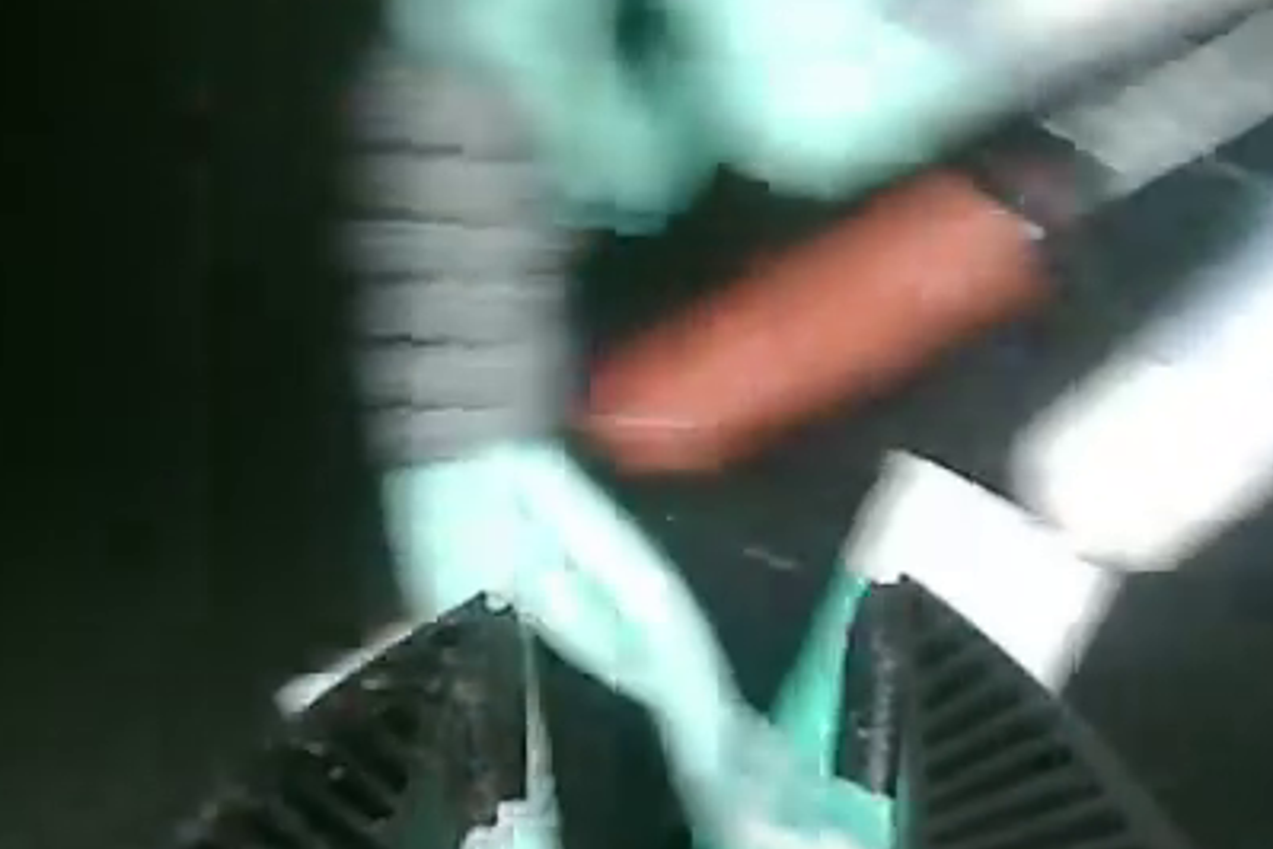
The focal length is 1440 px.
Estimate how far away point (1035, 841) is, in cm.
9.8
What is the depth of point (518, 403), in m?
0.138
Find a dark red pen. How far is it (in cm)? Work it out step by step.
Position in the image: (811, 323)
Opposite edges: (592, 444), (1026, 215)
Apparent size = √((1026 - 592)² + (444 - 215)²) = 491 px
Physical size ≈ 4.9 cm
Distance from the camera = focal length · physical size / apparent size = 1440 · 4.9 / 491 = 14.4 cm
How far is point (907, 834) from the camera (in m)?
0.100
